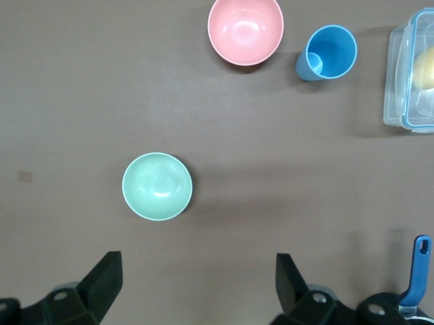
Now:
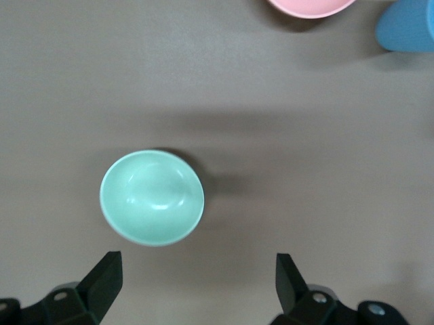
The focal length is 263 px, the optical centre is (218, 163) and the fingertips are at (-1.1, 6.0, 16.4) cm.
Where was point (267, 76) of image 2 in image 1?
[230, 102]
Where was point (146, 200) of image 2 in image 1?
[152, 191]
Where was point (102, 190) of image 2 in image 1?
[123, 182]
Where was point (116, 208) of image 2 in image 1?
[132, 196]
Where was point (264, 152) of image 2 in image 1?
[233, 153]
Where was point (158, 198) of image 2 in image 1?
[161, 189]
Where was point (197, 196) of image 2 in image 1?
[188, 185]
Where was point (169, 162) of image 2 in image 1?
[168, 162]
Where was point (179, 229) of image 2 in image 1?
[176, 208]
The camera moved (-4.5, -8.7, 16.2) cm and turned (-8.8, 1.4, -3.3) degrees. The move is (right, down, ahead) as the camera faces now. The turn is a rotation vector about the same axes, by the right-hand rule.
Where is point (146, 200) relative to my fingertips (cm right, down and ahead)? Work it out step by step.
Match in image 1: (152, 191)
Lens distortion: small
With the camera's turn undone = (152, 191) rotated by (8.8, -1.4, 3.3) degrees = (145, 147)
Shift in y = 147 − 200 = -53 px
Pixels from centre = 147 − 163 = -16 px
Depth = (focal length × move down − pixels from centre × move ahead) ÷ shift = (263 × (-8.7) − (-16) × 16.2) ÷ (-53) = (-2288.1 − (-259.2)) ÷ (-53) = -2028.9 ÷ (-53) = 38.3 cm
Right of the camera = (x − centre x) × depth ÷ focal length = (146 − 218) × 38.3 ÷ 263 = -10.5 cm
Down from the camera = (y − centre y) × depth ÷ focal length = (200 − 163) × 38.3 ÷ 263 = 5.4 cm
From the fingertips = (right, down, depth) − fingertips = (-10.5, 5.4, 38.3) − (-1.1, 6.0, 16.4) = (-9.4, -0.6, 21.9) cm
Between the fingers? no
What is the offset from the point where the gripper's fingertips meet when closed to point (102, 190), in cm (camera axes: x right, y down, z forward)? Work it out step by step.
Match in image 1: (123, 182)
Lens distortion: small
With the camera's turn undone = (123, 182) rotated by (8.8, -1.4, 3.3) degrees = (116, 136)
Shift in y = 136 − 190 = -54 px
Pixels from centre = 136 − 163 = -27 px
Depth = (focal length × move down − pixels from centre × move ahead) ÷ shift = (263 × (-8.7) − (-27) × 16.2) ÷ (-54) = (-2288.1 − (-437.4)) ÷ (-54) = -1850.7 ÷ (-54) = 34.3 cm
Right of the camera ≈ -15.3 cm
Down from the camera ≈ 3.6 cm
From the fingertips = (right, down, depth) − fingertips = (-15.3, 3.6, 34.3) − (-1.1, 6.0, 16.4) = (-14.2, -2.4, 17.9) cm
Between the fingers? no
